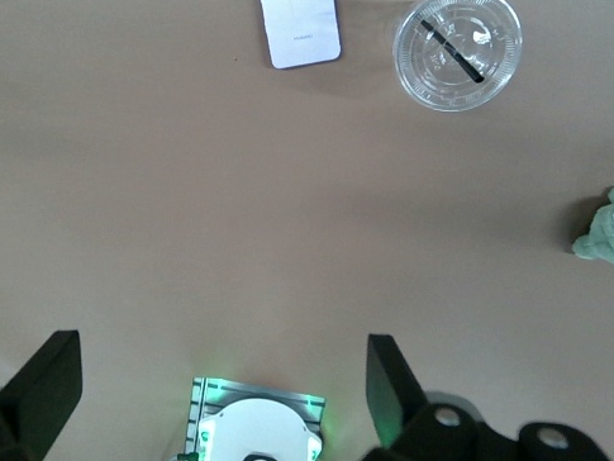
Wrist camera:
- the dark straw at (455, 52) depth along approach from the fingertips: 239 millimetres
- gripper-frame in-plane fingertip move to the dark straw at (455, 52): right: 167 millimetres, then up: 125 millimetres
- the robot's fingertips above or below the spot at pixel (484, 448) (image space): above
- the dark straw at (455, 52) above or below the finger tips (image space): above
